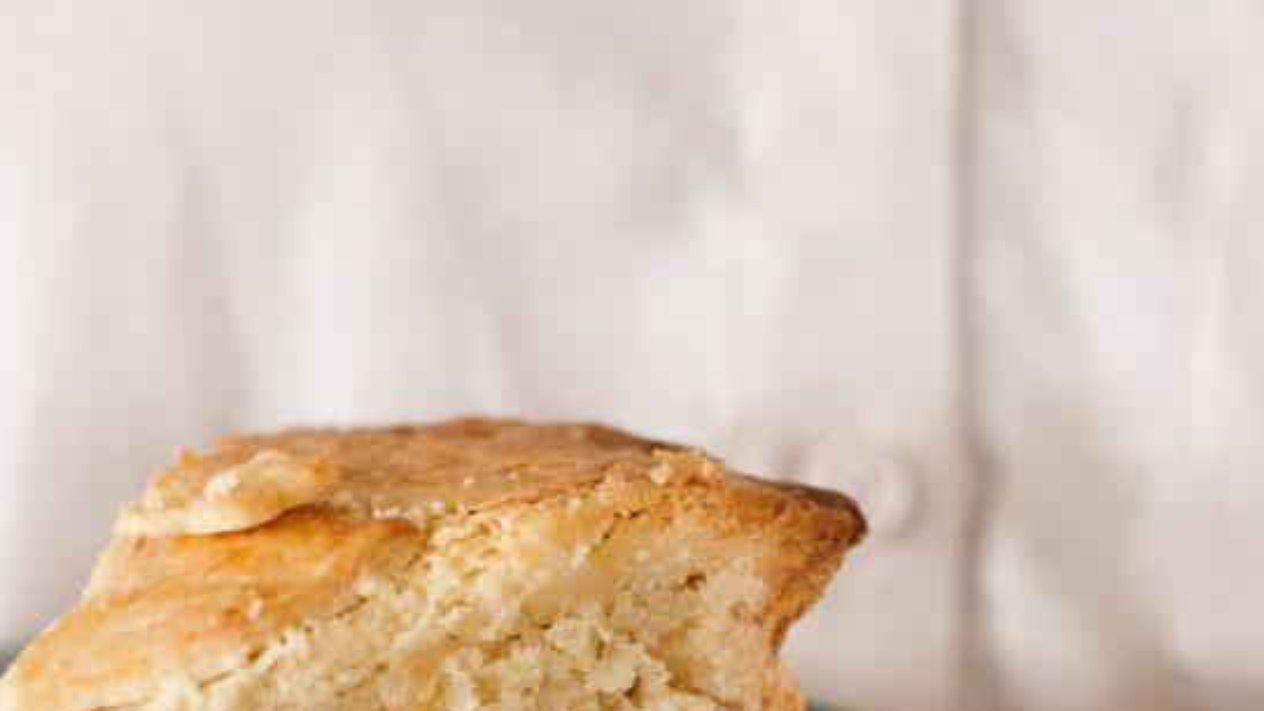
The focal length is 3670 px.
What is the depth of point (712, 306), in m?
0.438
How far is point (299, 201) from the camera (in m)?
0.438
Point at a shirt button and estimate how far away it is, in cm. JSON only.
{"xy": [866, 483], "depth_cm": 43.2}
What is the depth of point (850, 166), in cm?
42.5
